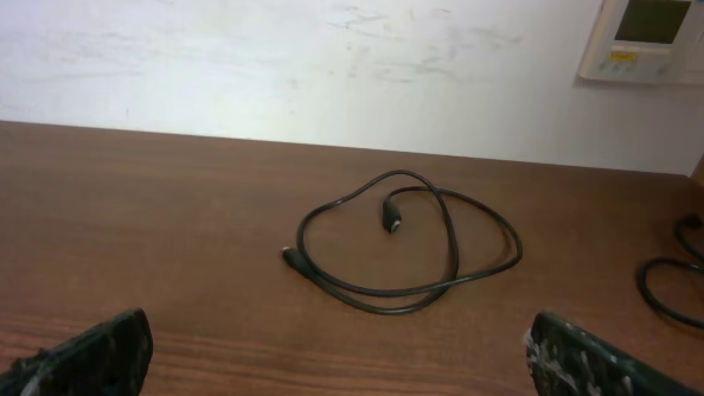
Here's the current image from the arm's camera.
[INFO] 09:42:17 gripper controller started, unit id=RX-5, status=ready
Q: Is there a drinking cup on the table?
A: No, there is no drinking cup on the table.
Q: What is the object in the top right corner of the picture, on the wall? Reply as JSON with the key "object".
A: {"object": "white wall-mounted panel with a small dark screen"}
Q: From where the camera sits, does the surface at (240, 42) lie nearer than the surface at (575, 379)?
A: no
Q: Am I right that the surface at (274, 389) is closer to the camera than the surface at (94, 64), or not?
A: yes
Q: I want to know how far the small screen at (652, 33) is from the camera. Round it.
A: 54 cm
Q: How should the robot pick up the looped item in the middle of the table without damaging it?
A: Grip it gently by one of its plug ends and lift slowly, without yanking or sharply bending it.
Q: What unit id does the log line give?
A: The unit id in the log line is RX-5.
